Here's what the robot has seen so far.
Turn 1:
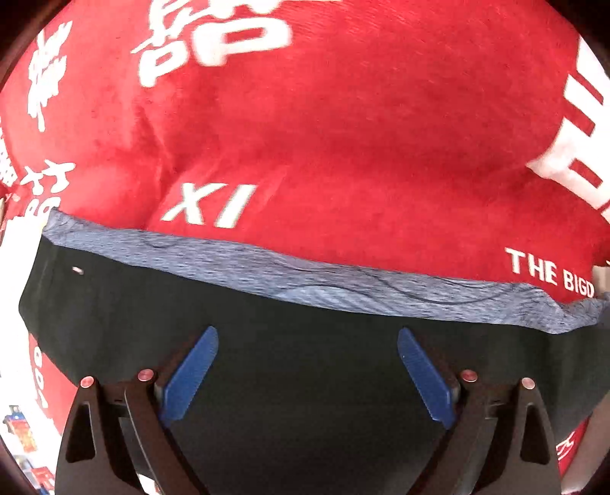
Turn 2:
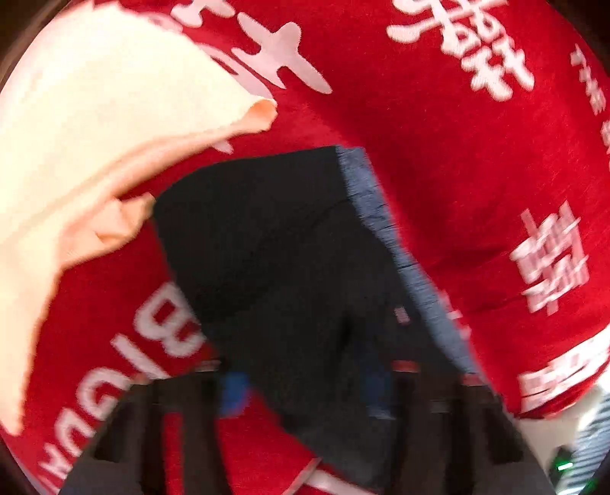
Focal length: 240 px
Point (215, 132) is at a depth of 0.13 m.
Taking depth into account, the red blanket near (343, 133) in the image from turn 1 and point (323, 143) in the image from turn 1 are 0.02 m apart.
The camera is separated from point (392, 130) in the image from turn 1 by 0.15 m.
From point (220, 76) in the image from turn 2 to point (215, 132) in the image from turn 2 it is 0.07 m.
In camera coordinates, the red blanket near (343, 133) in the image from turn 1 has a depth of 0.16 m.
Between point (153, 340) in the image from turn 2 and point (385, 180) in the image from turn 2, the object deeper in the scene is point (385, 180) in the image from turn 2.
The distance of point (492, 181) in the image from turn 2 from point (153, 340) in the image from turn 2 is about 0.33 m.
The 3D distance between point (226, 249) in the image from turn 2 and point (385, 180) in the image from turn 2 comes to 0.21 m.
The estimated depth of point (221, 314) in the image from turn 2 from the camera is 0.11 m.
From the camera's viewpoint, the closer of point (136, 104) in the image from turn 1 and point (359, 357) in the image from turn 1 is point (359, 357) in the image from turn 1.
